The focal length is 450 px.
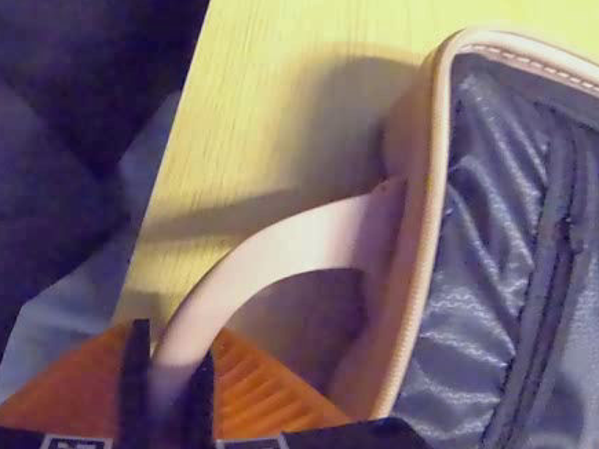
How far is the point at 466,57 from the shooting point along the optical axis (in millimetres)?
155

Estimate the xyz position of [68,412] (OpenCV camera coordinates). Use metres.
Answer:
(-0.047, 0.053, 0.084)

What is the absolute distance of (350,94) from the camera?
8.73 inches

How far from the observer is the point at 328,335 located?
187 millimetres

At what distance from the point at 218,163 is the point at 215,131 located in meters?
0.018

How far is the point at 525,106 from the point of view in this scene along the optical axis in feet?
0.567

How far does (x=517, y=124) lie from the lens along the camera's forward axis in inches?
6.68

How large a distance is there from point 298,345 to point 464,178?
3.93 inches

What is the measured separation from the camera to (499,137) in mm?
167

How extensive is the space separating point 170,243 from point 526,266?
0.155 metres

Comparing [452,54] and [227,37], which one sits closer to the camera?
[452,54]

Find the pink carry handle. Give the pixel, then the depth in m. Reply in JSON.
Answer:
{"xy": [252, 270], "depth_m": 0.129}

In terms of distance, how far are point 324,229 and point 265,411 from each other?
66mm

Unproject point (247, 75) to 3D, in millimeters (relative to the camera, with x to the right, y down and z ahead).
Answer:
(-24, -85, 208)

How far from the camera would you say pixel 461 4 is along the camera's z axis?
0.847ft

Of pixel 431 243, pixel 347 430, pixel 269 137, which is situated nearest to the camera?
pixel 347 430

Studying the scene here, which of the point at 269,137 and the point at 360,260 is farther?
the point at 269,137

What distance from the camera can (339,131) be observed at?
21.6 cm
